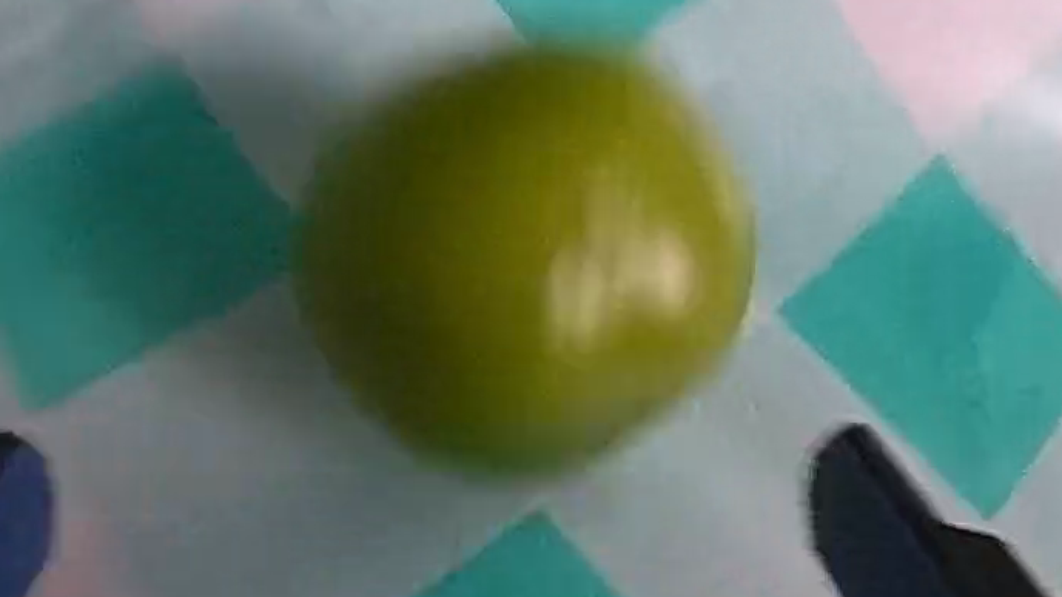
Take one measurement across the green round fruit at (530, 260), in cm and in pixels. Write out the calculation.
Actual size ≈ 5.2 cm
Edges: (424, 78), (632, 435)
Apparent size = √((632 − 424)² + (435 − 78)²) = 413 px
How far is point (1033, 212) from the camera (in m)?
0.173
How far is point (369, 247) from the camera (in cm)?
11.4
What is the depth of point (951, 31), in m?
0.176
